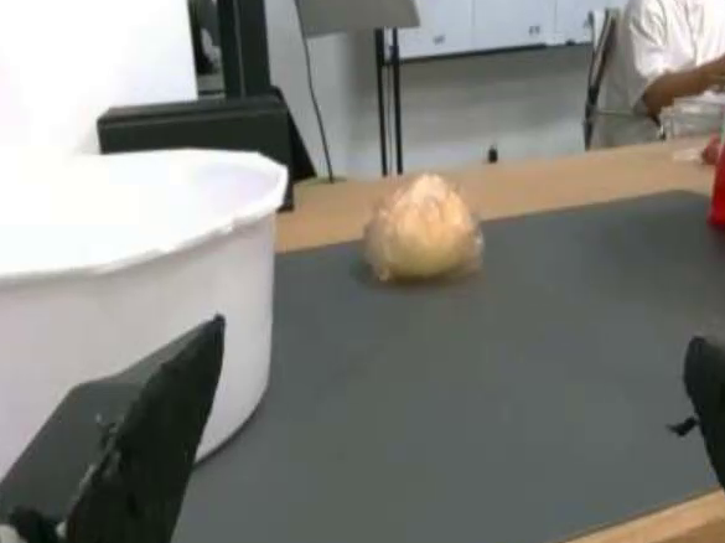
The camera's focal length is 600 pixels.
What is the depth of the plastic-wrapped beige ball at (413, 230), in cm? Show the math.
Real size ≈ 9.0 cm
Opposite edges: (365, 242), (474, 217)
Size in the image = √((474 - 365)² + (242 - 217)²) = 112 px
Distance = focal length × real size / size in the image = 600 × 9.0 / 112 = 48.2 cm
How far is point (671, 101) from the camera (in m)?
2.034
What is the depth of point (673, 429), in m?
0.324
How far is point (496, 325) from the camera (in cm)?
43.6
